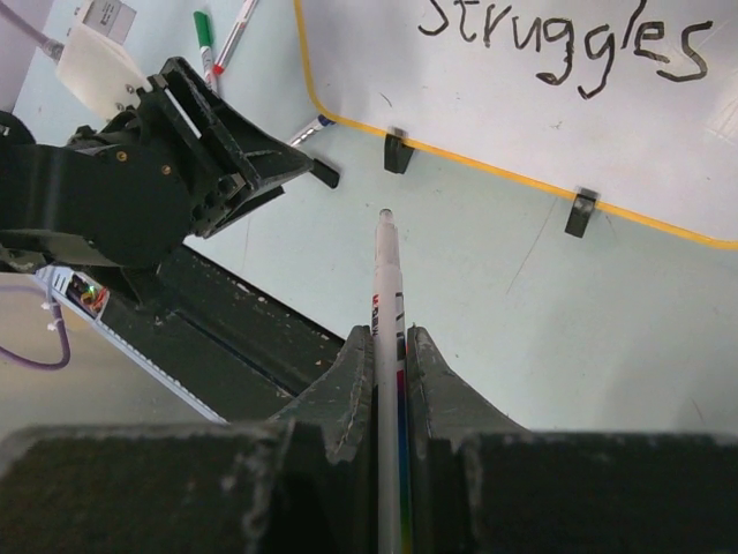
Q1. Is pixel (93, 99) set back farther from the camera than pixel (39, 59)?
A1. no

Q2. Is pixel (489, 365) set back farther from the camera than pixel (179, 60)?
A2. yes

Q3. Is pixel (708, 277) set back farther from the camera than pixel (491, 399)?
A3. no

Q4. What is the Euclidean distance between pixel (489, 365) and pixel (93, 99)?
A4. 33.1 centimetres

